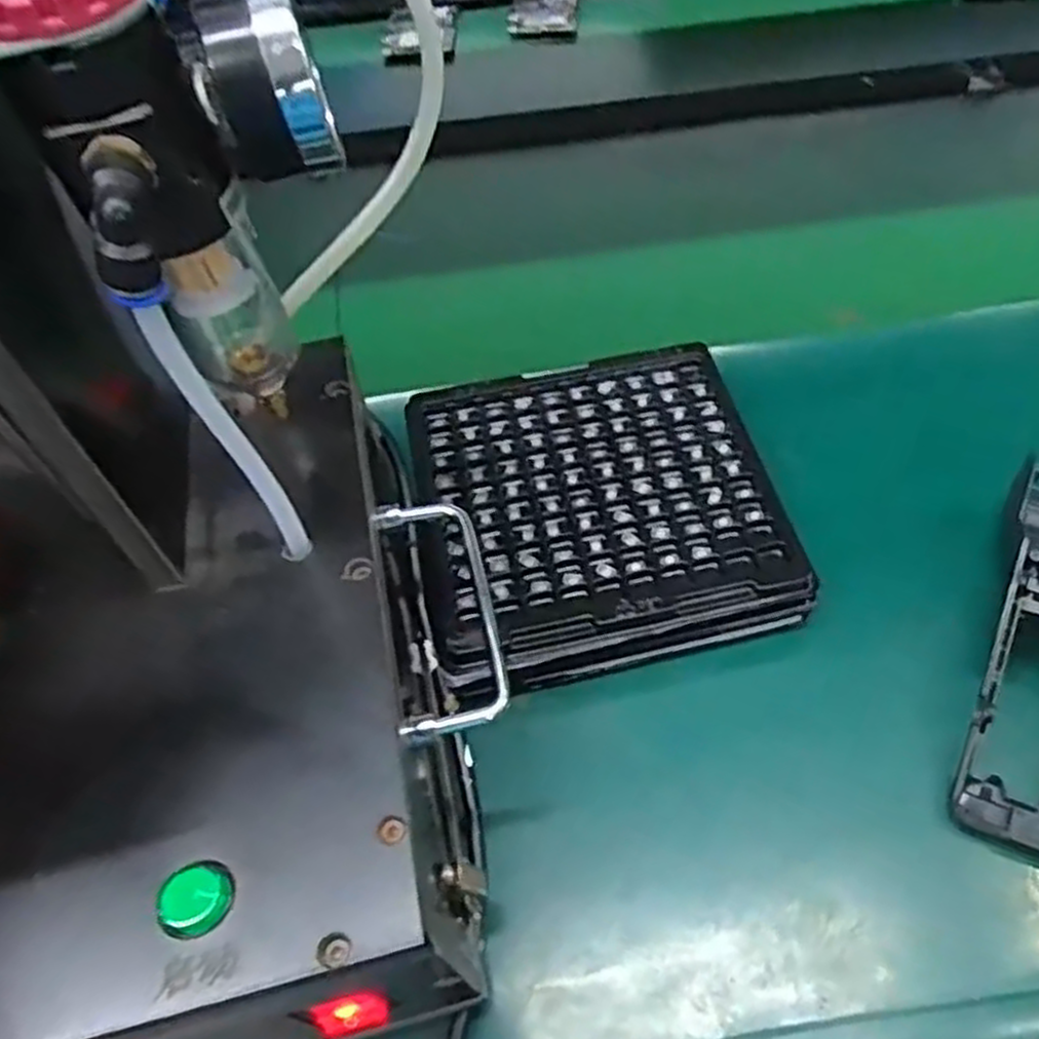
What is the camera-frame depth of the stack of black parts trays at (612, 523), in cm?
38.8
